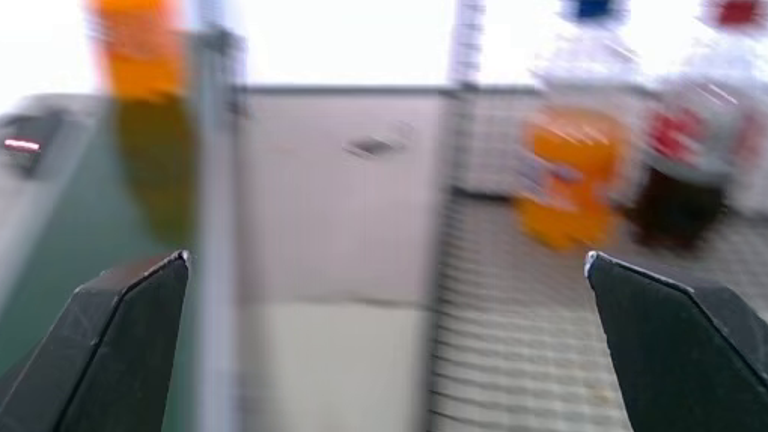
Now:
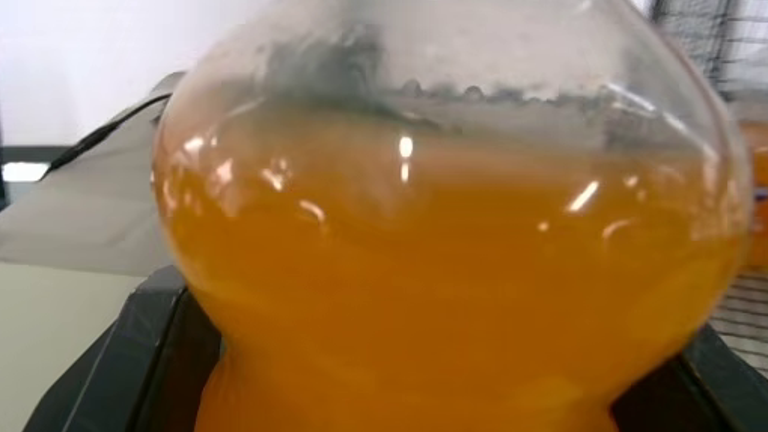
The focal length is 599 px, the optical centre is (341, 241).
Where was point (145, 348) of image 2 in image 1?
on the gripper
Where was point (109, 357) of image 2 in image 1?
on the gripper
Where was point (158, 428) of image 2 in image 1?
on the gripper
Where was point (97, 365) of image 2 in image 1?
on the gripper
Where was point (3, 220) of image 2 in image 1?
out of view
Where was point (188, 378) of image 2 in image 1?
on the gripper
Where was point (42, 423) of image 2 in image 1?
on the gripper
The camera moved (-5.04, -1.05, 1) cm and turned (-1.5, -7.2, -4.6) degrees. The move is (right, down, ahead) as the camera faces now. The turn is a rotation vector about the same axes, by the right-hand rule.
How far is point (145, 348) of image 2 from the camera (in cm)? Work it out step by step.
Match in image 1: it moves with the camera, so can't triangulate
Depth ≈ 6.7 cm
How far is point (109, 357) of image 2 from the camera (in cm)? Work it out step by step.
Match in image 1: it moves with the camera, so can't triangulate
Depth ≈ 6.7 cm
